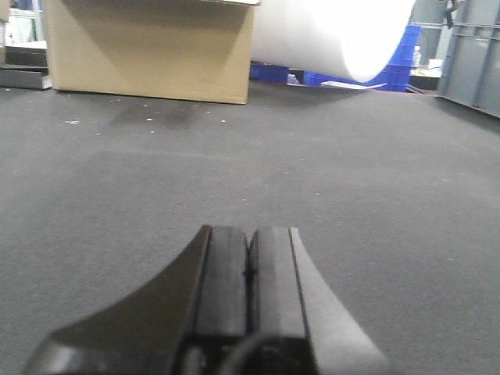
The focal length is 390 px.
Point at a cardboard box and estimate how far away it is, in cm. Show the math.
Pixel: (160, 48)
Endpoints: (47, 39), (251, 54)
Size in the image = √((251 − 47)² + (54 − 39)²) = 205 px
True size ≈ 43.9 cm
Depth = focal length × true size / size in the image = 390 × 43.9 / 205 = 83.5 cm
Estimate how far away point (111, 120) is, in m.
0.728
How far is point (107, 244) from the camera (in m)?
0.359
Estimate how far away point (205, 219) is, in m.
0.415
